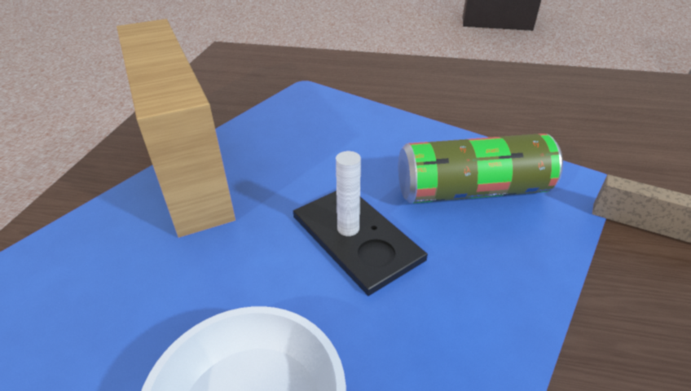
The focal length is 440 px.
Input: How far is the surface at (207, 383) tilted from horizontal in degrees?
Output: 0
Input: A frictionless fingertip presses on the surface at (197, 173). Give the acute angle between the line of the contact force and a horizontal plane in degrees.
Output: 0
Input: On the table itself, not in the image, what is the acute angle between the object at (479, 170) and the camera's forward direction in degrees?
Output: 83
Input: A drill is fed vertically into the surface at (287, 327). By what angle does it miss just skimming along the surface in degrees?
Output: 11
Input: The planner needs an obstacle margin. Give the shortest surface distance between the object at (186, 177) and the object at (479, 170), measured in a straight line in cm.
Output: 15
